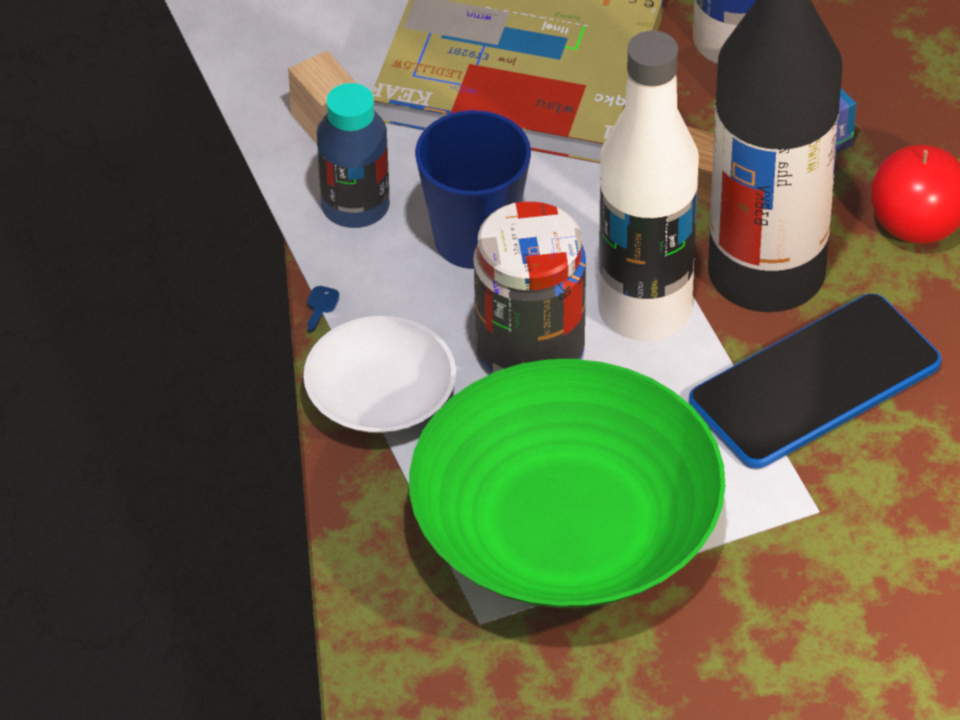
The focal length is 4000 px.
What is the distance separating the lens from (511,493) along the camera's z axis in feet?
8.027

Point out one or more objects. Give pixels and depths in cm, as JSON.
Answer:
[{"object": "bowl", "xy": [379, 374], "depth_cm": 251.0}, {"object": "phone", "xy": [814, 380], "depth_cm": 249.7}]

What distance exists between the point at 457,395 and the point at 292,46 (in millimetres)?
365

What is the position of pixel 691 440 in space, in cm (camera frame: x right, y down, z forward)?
(12.9, 4.9, 244.0)

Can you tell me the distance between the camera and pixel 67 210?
3579 millimetres

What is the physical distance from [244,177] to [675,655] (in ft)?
4.325

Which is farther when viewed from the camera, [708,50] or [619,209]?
[708,50]

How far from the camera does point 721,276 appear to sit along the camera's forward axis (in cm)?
254.5

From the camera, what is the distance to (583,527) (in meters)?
2.429

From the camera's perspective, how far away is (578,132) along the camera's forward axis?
2623 millimetres

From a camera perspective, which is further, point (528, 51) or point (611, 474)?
point (528, 51)

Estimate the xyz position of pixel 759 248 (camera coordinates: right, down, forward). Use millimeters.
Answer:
(175, -70, 2503)

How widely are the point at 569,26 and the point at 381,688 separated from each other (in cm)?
54.5

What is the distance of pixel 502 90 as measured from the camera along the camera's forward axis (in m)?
2.649

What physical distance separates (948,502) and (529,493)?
256 mm

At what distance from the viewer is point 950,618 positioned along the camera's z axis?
2.387 metres

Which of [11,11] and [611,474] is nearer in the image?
[611,474]

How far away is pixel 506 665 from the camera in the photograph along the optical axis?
2.368 m
